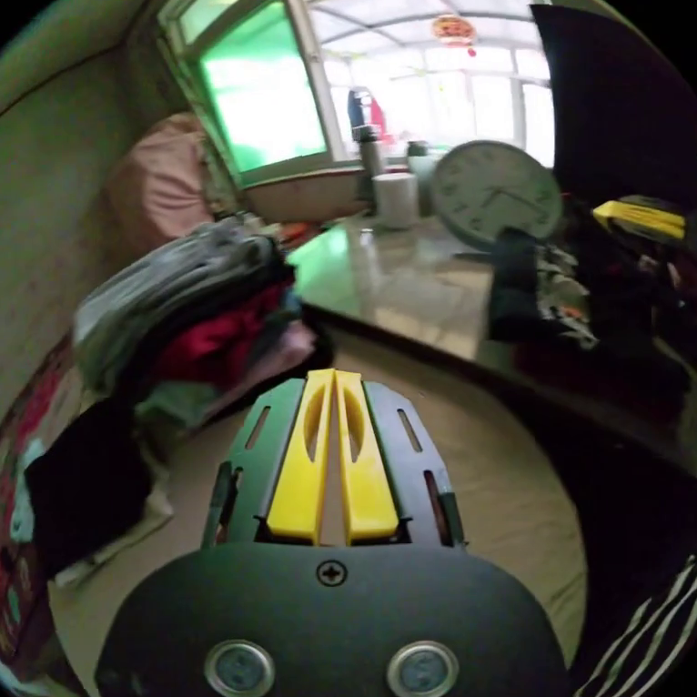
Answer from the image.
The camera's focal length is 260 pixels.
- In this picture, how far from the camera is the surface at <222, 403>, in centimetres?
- Approx. 50 cm.
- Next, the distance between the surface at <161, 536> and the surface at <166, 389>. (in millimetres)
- Approx. 322 mm.
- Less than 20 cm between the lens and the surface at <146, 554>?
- Nope.
